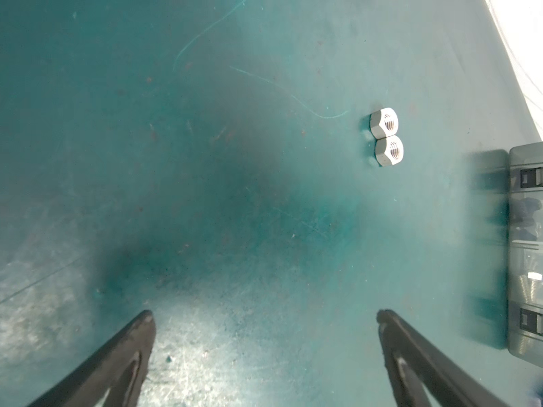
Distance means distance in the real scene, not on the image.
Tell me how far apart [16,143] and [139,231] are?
2.35 inches

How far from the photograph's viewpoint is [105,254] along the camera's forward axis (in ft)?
0.357

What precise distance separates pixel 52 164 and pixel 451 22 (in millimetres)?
427

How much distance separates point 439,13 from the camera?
0.898 ft

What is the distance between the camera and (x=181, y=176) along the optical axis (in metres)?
0.127

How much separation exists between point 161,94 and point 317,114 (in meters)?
0.110

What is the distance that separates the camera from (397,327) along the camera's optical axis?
86 mm

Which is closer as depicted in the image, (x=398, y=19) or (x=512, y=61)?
(x=398, y=19)

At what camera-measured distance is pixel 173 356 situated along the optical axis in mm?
123

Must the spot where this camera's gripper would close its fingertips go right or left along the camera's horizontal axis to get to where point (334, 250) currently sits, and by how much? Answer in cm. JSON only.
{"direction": "right", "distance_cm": 5.2}

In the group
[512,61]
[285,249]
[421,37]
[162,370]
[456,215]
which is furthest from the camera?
[512,61]

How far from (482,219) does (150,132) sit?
0.396 m

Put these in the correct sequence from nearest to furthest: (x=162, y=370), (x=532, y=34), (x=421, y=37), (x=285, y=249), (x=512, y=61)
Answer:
1. (x=162, y=370)
2. (x=285, y=249)
3. (x=421, y=37)
4. (x=532, y=34)
5. (x=512, y=61)

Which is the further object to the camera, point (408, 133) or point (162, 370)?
point (408, 133)

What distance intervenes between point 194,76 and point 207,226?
0.082 m

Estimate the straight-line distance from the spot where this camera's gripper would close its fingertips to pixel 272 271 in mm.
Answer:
59

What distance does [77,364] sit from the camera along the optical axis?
0.104m

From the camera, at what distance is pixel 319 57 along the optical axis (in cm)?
17.8

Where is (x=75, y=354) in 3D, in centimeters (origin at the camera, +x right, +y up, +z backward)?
(-8.9, -6.4, -10.3)

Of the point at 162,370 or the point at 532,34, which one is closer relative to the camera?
the point at 162,370

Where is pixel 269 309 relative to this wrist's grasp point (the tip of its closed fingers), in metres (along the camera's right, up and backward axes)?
(0.002, -0.016, -0.057)

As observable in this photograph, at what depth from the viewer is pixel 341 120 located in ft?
0.618

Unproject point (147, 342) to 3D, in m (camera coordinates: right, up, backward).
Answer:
(-0.049, -0.051, -0.090)

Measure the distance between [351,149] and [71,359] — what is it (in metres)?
0.211

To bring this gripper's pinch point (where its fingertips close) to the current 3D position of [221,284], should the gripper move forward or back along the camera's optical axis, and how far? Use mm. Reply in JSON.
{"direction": "forward", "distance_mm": 41}

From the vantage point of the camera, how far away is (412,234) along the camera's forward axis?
9.12 inches

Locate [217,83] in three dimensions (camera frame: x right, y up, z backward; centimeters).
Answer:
(-3.3, 6.9, -13.7)
